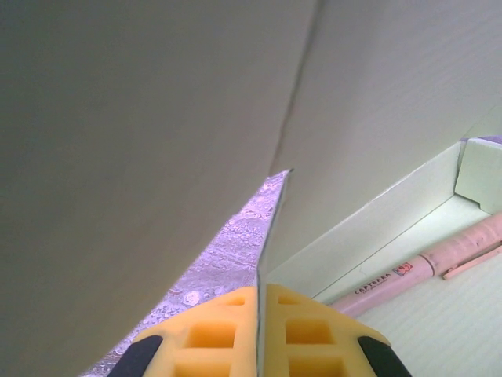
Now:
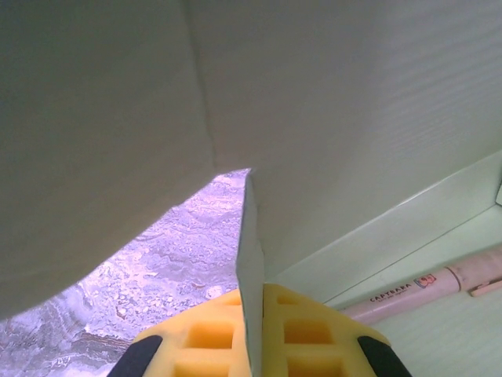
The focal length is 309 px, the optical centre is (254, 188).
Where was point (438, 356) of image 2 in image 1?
[411, 347]
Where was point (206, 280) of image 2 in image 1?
[184, 286]
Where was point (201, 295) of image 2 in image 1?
[178, 302]
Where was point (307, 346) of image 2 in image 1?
on the gripper
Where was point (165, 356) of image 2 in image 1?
on the gripper
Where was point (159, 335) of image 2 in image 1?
on the gripper
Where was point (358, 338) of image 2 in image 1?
on the gripper
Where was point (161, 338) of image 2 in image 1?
on the gripper
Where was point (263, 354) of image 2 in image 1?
on the gripper
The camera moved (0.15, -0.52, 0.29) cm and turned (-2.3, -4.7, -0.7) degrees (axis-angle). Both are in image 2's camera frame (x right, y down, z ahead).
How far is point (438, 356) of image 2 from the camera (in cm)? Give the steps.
Same point in image 1: (411, 347)
Lens distortion: small
Corrected for the turn = (411, 347) rotated by (2.3, 4.7, 0.7) degrees = (439, 341)
Disparity in y = 341 − 356 = -15 px
Pixels from centre = 341 − 188 = 153 px
Depth = (focal length × move down − pixels from centre × move ahead) ÷ disparity = (309 × (-0.52) − 153 × 0.29) ÷ (-15) = (-160.68 − 44.37) ÷ (-15) = -205.05 ÷ (-15) = 13.7 cm
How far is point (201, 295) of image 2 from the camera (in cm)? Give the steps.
Same point in image 1: (178, 302)
Lens distortion: small
Corrected for the turn = (178, 302) rotated by (2.3, 4.7, 0.7) degrees = (204, 286)
Disparity in y = 286 − 295 = -9 px, too small to triangulate
Depth by eye ≈ 18.8 cm
